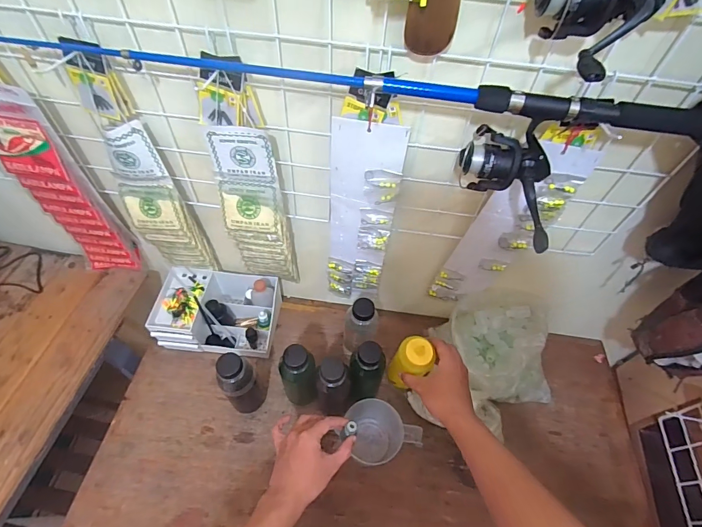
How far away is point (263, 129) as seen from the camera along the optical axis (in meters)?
0.517

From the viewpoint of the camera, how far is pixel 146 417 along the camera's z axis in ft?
2.375

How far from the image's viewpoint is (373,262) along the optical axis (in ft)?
2.232

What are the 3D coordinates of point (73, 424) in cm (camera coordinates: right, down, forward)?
(-94.2, 54.6, 128.4)

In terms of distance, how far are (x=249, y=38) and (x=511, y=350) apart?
665 mm

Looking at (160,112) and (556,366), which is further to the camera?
(556,366)

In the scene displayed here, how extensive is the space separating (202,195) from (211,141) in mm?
164

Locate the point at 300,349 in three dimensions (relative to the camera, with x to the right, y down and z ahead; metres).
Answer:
(-0.082, 0.140, 0.617)

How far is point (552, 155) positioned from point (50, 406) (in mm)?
859

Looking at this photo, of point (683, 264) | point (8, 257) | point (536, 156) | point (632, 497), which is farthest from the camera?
point (8, 257)

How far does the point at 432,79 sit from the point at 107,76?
1.309 feet

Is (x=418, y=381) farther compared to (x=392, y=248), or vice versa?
(x=392, y=248)

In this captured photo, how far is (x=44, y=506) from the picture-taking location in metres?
1.198

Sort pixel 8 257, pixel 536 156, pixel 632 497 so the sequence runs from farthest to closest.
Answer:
pixel 8 257, pixel 632 497, pixel 536 156

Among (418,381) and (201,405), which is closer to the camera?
(418,381)

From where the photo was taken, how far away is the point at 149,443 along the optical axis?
69.5 centimetres

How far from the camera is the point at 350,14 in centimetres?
40.1

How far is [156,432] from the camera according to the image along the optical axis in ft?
2.317

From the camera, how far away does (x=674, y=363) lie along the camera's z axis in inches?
23.95

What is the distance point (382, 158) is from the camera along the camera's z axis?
501 millimetres

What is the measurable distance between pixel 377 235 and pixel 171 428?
0.532 m

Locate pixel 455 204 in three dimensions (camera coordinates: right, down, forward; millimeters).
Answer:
(163, -92, 592)

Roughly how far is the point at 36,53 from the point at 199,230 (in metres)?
0.333
